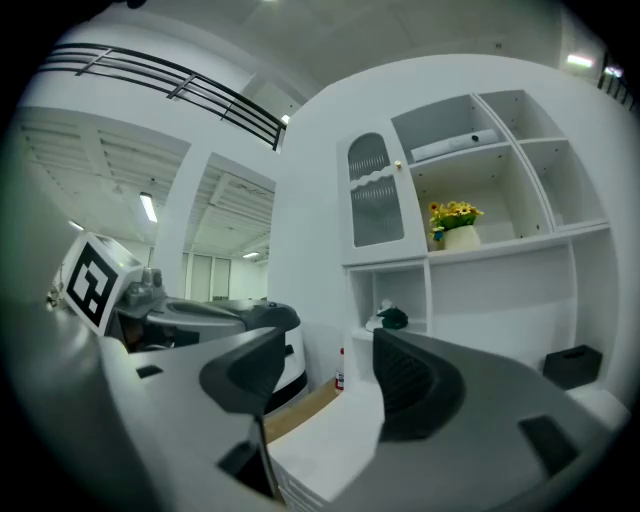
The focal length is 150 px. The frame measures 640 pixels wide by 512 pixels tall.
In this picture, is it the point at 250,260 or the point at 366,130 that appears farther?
the point at 250,260

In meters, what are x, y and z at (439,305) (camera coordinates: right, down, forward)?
(0.477, 0.209, 0.517)

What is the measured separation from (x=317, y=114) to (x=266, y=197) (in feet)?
4.755

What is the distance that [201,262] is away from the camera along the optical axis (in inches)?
203.55

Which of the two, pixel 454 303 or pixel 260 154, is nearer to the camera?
pixel 454 303

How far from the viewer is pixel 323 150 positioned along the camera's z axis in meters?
1.174

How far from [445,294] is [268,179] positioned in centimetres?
187.7

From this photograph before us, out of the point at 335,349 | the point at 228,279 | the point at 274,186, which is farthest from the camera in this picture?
the point at 228,279

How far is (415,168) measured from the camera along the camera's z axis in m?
0.442

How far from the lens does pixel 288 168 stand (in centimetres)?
152.8

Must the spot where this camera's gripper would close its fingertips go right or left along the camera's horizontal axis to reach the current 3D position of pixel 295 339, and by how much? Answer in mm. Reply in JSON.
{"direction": "left", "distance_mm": 149}

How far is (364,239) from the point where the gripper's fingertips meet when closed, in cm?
45.5

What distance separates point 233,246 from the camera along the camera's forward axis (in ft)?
15.370

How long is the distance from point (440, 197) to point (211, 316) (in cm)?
84.5

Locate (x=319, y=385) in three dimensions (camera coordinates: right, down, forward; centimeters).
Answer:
(-2.9, 87.6, 82.7)

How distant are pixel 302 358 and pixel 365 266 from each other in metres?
0.679

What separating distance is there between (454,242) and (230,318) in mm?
584

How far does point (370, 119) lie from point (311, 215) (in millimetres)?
876

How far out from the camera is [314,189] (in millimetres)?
1158

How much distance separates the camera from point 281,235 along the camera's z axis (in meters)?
1.365

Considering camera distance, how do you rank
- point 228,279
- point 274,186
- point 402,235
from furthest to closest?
point 228,279 → point 274,186 → point 402,235

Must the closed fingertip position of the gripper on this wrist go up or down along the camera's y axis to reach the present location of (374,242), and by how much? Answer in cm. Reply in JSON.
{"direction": "up", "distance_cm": 9.5}

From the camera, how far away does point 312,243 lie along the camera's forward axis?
106.9 centimetres

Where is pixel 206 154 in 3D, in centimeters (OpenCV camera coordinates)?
(-108.7, -93.3, 103.5)

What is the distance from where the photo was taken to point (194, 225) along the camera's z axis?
2.877m

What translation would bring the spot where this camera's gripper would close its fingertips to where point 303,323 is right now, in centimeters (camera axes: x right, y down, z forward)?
(-13.7, 43.2, 90.2)

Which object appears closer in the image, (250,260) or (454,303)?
(454,303)
